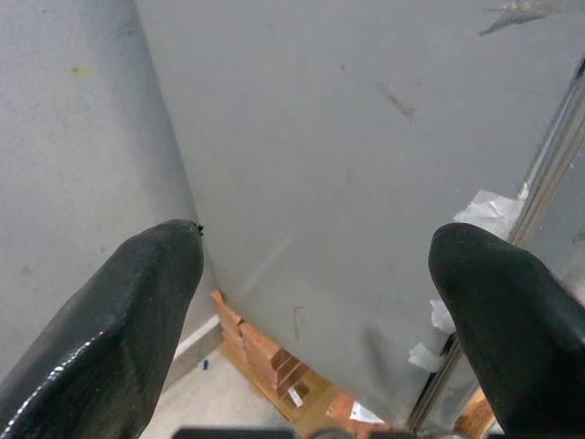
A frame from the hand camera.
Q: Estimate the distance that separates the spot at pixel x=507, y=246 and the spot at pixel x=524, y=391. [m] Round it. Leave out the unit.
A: 0.03
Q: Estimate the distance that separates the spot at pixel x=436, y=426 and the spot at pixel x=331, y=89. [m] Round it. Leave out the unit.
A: 0.44
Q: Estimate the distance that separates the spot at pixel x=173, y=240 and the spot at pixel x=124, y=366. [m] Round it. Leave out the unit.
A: 0.03
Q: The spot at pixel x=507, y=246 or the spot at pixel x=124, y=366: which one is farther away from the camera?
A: spot at pixel x=507, y=246
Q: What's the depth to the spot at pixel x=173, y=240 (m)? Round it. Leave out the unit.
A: 0.08
